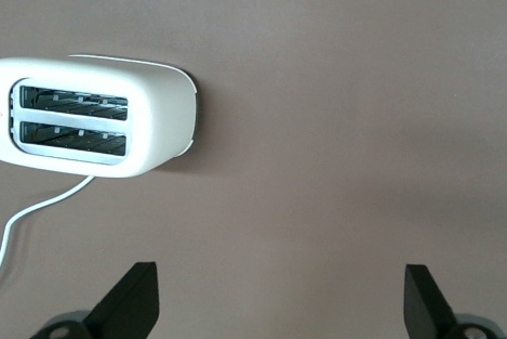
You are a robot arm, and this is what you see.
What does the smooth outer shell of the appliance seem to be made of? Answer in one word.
Plastic
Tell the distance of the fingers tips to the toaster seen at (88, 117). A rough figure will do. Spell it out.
forty-one centimetres
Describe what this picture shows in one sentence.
A white two-slot toaster with a white cord sits on a plain brownish-grey surface, with two dark gripper fingers showing at the bottom edge.
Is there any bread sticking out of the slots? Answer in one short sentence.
No, there is no bread sticking out of the slots.
